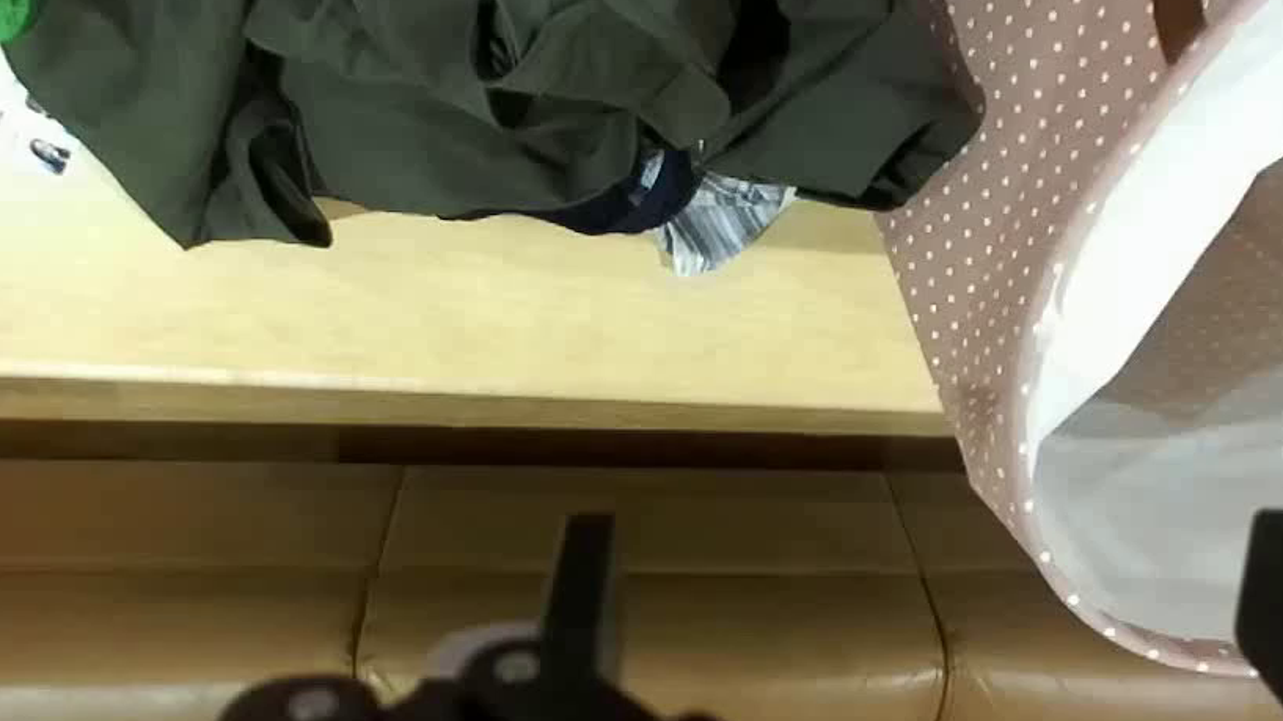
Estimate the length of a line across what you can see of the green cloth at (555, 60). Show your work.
True size: about 53.3 cm
Opposite edges: (10, 60), (941, 60)
Apparent size = 941 - 10 = 931 px
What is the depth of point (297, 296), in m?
0.869
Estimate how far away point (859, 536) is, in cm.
128.5
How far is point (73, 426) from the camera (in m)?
1.407
